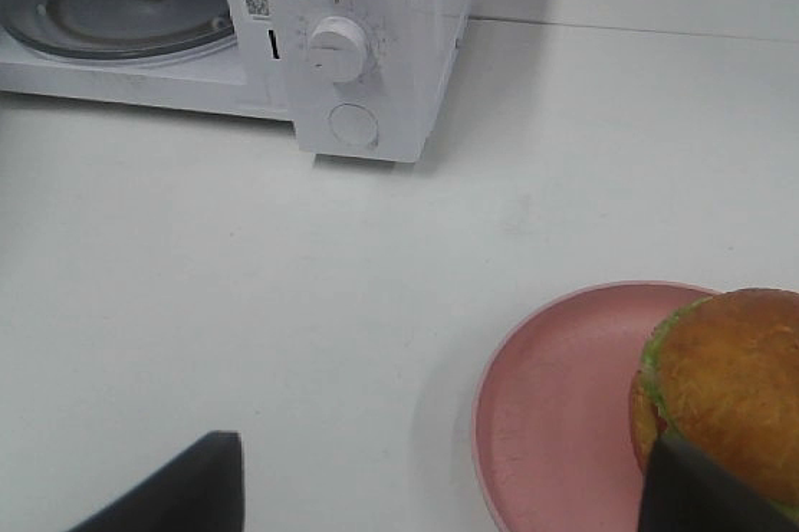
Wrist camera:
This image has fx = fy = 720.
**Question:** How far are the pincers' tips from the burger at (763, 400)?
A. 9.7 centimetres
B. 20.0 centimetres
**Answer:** B.

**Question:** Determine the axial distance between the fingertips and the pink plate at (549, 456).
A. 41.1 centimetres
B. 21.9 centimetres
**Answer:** B.

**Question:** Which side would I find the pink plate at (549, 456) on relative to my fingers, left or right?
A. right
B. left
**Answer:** A.

